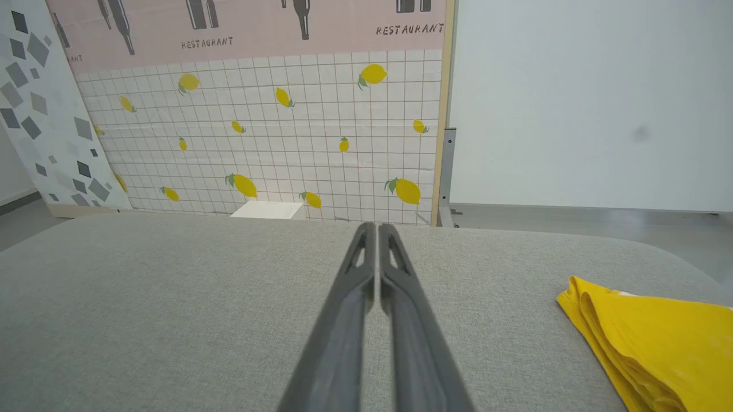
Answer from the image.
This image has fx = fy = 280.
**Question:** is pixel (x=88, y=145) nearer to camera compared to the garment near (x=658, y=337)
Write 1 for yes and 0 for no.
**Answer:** 0

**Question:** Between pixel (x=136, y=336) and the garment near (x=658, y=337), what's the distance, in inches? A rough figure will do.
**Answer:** About 18 inches

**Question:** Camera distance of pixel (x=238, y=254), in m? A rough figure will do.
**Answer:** About 0.37 metres

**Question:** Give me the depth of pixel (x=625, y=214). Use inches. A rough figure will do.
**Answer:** About 41 inches

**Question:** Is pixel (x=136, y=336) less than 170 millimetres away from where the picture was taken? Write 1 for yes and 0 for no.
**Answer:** 0

